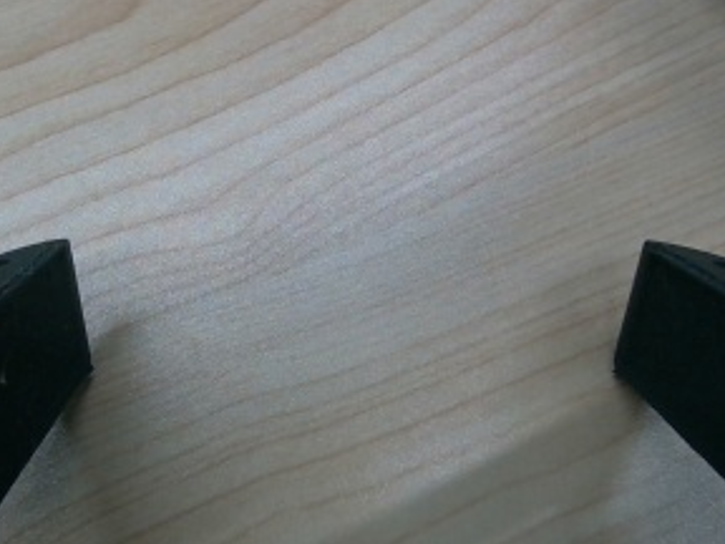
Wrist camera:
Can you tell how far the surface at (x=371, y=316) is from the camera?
13.4 cm.
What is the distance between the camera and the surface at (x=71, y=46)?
14.4 cm.
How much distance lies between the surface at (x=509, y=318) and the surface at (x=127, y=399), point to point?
9.4 cm.
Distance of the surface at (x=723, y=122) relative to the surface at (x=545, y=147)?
5.1 cm.
